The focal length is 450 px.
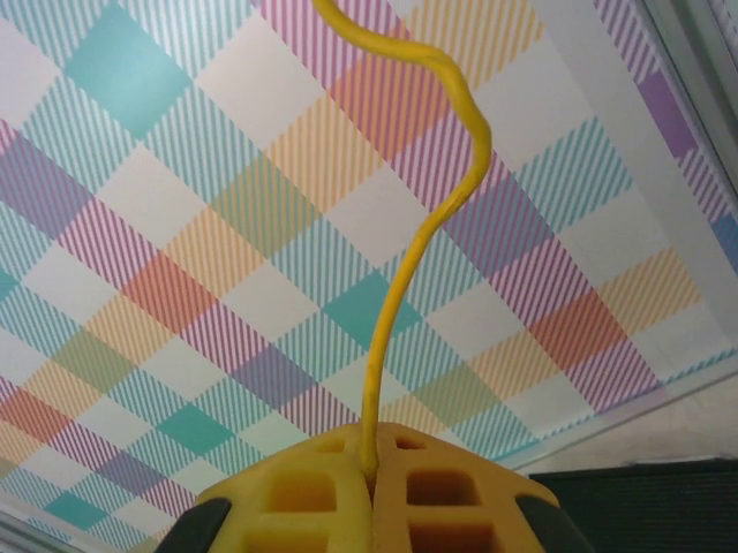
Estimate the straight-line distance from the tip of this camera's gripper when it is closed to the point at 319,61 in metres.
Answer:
0.39

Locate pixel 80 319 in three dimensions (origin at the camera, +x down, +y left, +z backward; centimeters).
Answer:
(5.4, 36.4, -57.7)

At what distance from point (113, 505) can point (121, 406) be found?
0.27 m

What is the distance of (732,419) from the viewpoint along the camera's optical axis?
18.87 inches

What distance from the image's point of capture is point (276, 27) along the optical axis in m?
0.39

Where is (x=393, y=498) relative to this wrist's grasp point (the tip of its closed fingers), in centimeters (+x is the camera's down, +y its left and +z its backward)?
(-0.4, -0.3, 2.9)

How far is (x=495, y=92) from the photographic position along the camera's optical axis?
41.1 cm

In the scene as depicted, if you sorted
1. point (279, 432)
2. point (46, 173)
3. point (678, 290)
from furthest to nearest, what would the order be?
point (279, 432)
point (678, 290)
point (46, 173)

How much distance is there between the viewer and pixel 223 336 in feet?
1.90

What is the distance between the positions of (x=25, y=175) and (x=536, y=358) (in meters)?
0.62

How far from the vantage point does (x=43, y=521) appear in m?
0.83

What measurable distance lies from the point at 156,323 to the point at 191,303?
0.205 ft

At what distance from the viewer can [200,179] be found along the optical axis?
46.9 cm

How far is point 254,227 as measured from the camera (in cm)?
49.5

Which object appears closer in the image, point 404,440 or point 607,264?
point 404,440

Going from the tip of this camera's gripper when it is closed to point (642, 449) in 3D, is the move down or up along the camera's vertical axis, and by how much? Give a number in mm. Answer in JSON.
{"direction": "down", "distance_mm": 164}

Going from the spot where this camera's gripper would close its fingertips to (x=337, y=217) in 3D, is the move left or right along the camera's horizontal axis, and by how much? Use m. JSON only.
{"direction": "left", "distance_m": 0.029}

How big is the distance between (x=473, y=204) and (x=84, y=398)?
1.985 feet

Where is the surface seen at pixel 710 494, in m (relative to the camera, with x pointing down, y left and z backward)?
(0.189, -0.302, -0.392)

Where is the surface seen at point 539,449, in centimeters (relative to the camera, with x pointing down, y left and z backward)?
(24.0, -24.5, -62.8)

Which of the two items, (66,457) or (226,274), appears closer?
(226,274)

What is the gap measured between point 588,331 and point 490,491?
21.31 inches

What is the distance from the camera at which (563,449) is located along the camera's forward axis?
0.59 metres

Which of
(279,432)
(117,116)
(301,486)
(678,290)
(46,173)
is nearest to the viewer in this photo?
(301,486)

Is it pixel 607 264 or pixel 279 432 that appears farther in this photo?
pixel 279 432

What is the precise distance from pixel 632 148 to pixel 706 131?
57mm

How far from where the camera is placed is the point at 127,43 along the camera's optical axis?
1.326ft
